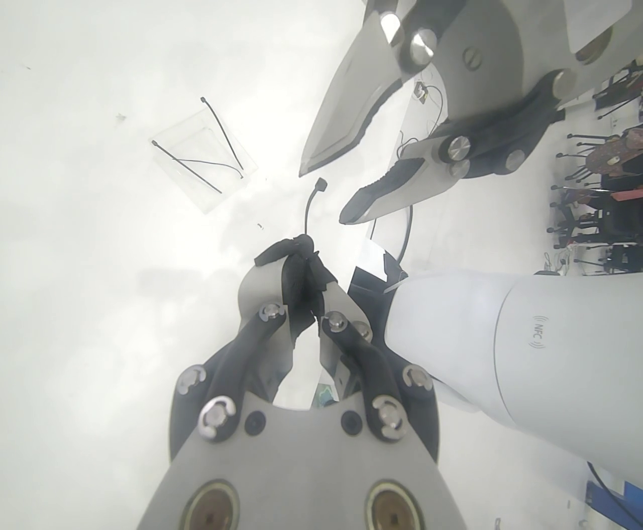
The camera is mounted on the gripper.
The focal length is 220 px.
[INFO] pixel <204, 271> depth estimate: 0.320 m.
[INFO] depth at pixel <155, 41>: 0.292 m.
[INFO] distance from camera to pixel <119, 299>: 0.275 m.
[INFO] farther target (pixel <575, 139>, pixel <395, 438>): Pixel <575, 139>.
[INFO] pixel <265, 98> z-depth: 0.363 m.
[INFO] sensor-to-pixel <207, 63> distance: 0.321 m.
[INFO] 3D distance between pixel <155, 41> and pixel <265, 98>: 0.149 m.
